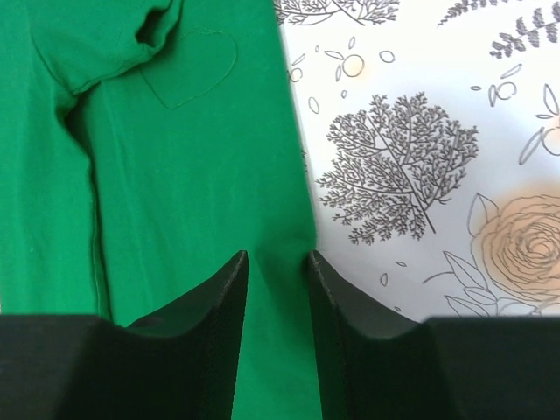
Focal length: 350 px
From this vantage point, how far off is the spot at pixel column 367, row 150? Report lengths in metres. That's 0.142 metres.
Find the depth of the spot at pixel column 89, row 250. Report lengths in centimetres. I'd say 20.5 centimetres.
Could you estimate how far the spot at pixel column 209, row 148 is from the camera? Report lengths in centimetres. Depth: 16.9 centimetres.
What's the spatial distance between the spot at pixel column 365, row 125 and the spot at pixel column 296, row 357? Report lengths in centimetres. Approximately 10.8 centimetres.
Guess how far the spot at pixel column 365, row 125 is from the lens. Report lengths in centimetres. The depth is 14.2 centimetres.
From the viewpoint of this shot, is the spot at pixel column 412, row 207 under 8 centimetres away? No
